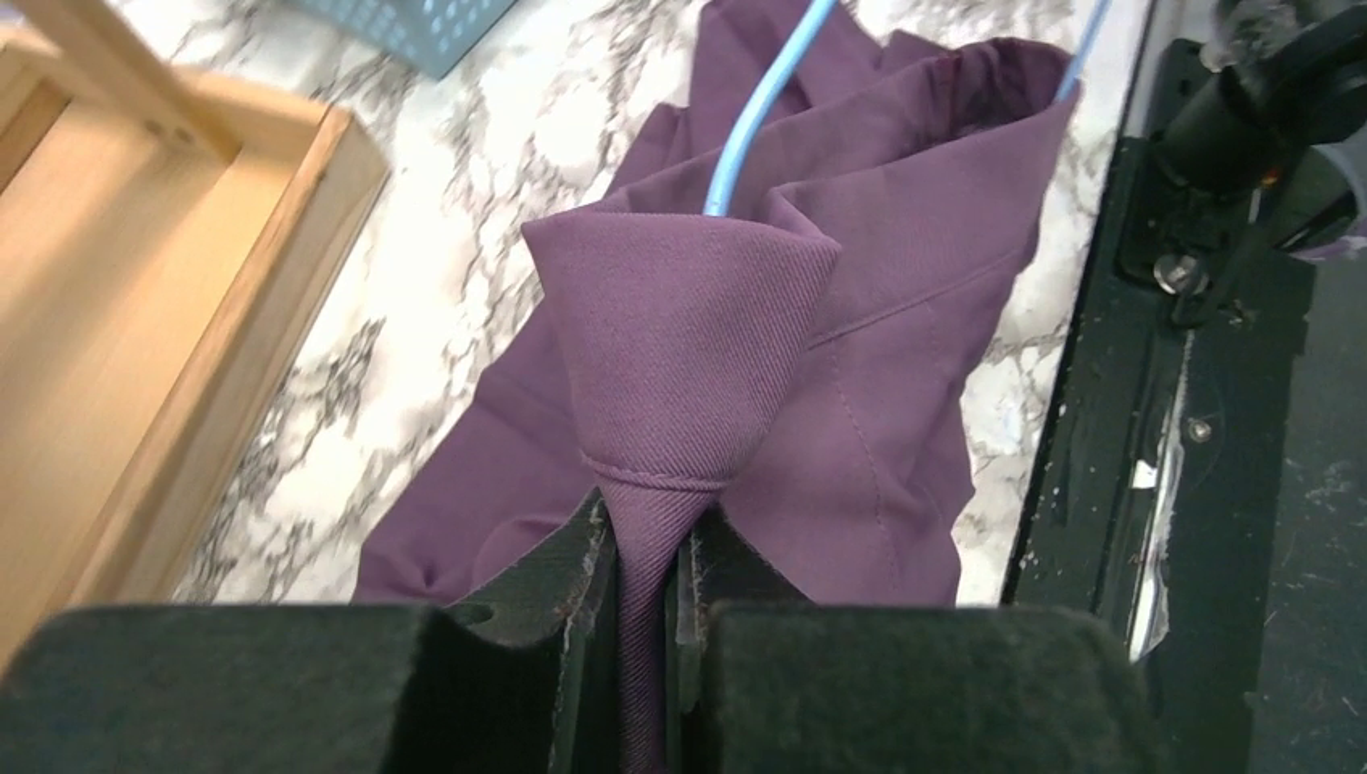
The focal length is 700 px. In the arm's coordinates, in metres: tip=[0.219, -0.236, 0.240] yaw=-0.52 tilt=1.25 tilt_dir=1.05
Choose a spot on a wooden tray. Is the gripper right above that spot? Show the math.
Wooden tray: at (187, 189)
Going straight down, the gripper lands at: (655, 483)
Gap right in the picture ≈ -0.304 m
Gap up in the picture ≈ 0.242 m
Picture right, in the arm's axes = (cos(yaw), sin(yaw)) = (cos(-0.52), sin(-0.52)) = (0.868, -0.497)
Picture up, in the arm's axes = (-sin(yaw), cos(yaw)) = (0.497, 0.868)
Move = gap right · picture right + gap up · picture up = -0.304 · (0.868, -0.497) + 0.242 · (0.497, 0.868) = (-0.144, 0.361) m
New position = tip + move = (0.219, -0.236) + (-0.144, 0.361) = (0.075, 0.125) m
Length of the move = √((-0.144)² + 0.361²) = 0.389 m
Lined up (within 0.02 m)? 0.389 ≥ 0.02, so no
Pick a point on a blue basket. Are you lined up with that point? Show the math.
Blue basket: at (424, 33)
Going straight down, the gripper lands at: (655, 483)
Gap right in the picture ≈ -0.155 m
Gap up in the picture ≈ 0.331 m
Picture right, in the arm's axes = (cos(yaw), sin(yaw)) = (cos(-0.52), sin(-0.52)) = (0.868, -0.497)
Picture up, in the arm's axes = (-sin(yaw), cos(yaw)) = (0.497, 0.868)
Move = gap right · picture right + gap up · picture up = -0.155 · (0.868, -0.497) + 0.331 · (0.497, 0.868) = (0.030, 0.364) m
New position = tip + move = (0.219, -0.236) + (0.030, 0.364) = (0.249, 0.128) m
Length of the move = √(0.030² + 0.364²) = 0.365 m
Lined up (within 0.02 m)? 0.365 ≥ 0.02, so no
